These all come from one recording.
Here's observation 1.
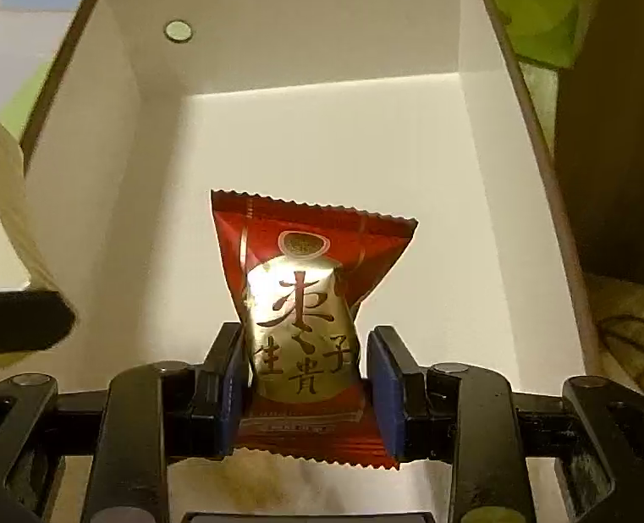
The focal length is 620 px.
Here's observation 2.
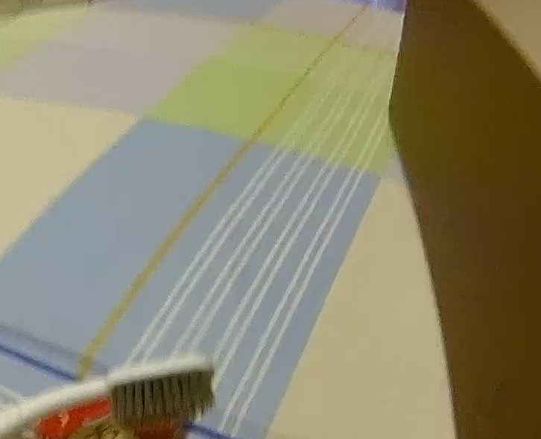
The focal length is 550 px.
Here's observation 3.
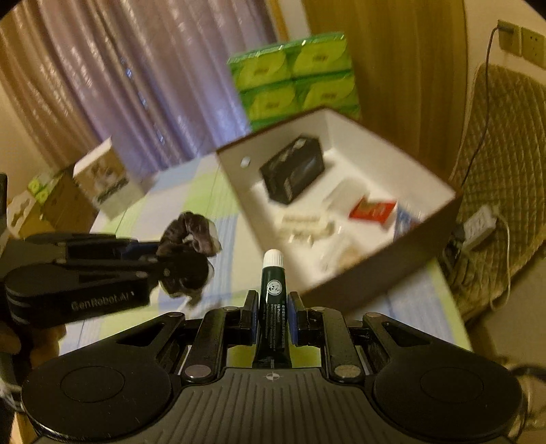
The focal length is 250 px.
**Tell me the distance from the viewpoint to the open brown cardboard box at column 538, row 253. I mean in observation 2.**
~15.1 cm

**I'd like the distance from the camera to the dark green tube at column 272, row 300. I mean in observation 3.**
~13.1 cm

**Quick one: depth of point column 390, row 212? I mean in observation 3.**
~36.1 cm

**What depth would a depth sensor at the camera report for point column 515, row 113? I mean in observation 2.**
~17.2 cm

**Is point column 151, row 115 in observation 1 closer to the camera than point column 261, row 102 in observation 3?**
Yes

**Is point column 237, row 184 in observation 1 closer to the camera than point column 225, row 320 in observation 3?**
No

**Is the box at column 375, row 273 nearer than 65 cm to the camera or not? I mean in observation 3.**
Yes

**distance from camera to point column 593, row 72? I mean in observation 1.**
~57.0 cm

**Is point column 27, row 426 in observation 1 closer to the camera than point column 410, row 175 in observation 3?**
Yes

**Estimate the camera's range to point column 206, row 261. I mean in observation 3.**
~19.2 cm

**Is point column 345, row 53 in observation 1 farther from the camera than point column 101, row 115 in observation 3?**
No

